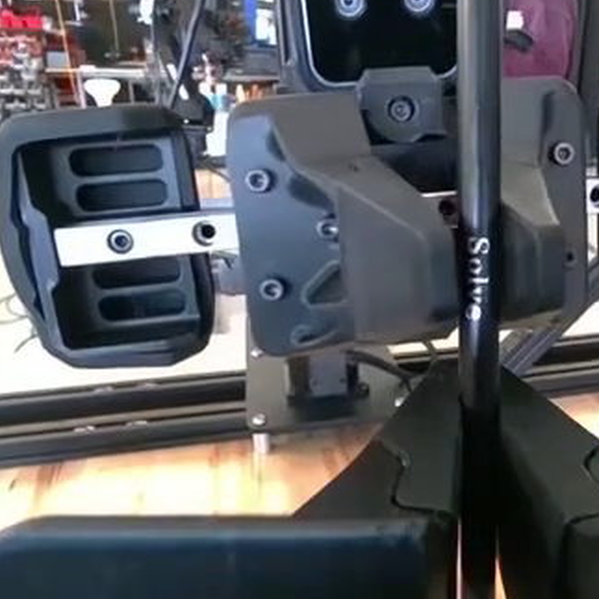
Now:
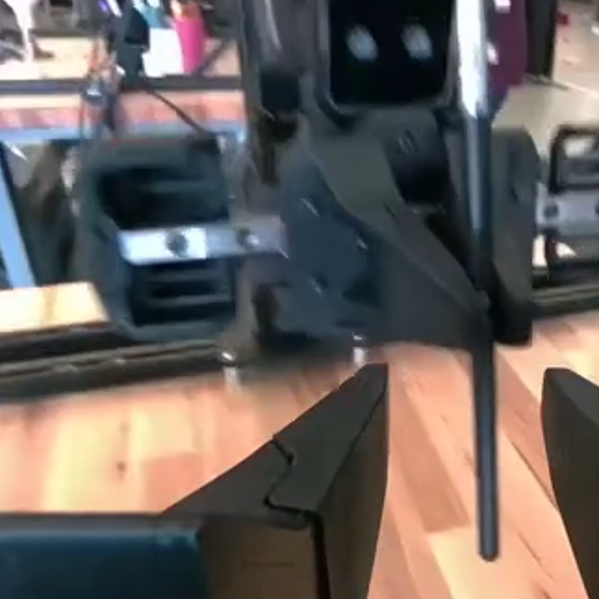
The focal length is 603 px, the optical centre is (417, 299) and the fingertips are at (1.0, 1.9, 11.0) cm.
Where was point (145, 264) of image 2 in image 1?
[82, 267]
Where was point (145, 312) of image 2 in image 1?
[88, 331]
